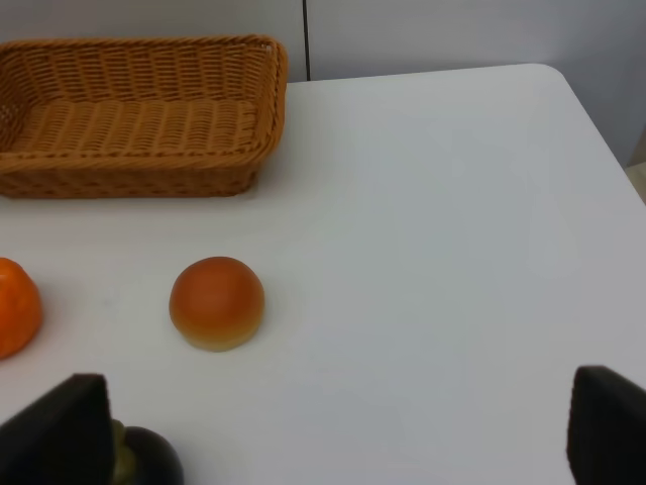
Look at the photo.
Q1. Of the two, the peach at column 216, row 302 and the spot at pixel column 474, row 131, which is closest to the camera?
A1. the peach at column 216, row 302

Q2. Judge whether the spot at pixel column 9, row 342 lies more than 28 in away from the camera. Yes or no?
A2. no

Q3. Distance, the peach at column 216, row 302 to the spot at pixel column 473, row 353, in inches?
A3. approximately 7.3 in

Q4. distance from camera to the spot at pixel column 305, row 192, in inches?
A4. approximately 21.9 in

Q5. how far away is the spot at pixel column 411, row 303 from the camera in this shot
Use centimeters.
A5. approximately 47.0 cm

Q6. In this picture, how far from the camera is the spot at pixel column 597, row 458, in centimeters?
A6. approximately 11.1 cm

